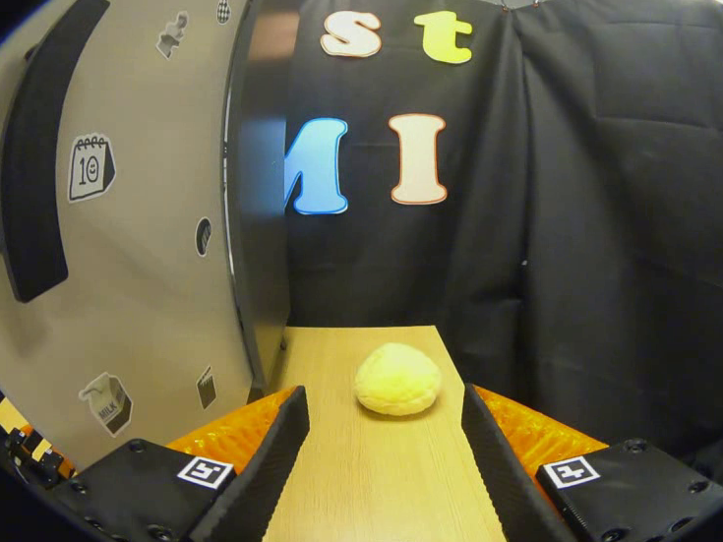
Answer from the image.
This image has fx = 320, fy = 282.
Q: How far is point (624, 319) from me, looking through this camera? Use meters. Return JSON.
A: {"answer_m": 0.540}
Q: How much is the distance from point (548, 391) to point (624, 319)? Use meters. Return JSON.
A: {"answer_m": 0.330}
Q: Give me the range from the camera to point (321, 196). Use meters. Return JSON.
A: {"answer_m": 0.742}
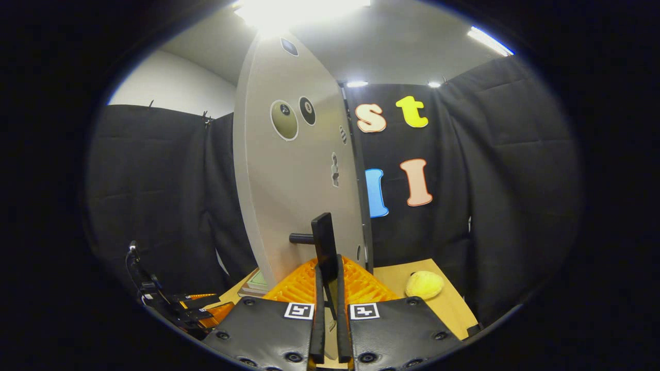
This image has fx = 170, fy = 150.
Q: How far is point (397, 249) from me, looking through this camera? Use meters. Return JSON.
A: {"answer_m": 0.692}
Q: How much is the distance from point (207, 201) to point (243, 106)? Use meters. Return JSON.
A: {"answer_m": 0.768}
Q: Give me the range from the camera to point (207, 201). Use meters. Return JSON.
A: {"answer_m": 0.620}
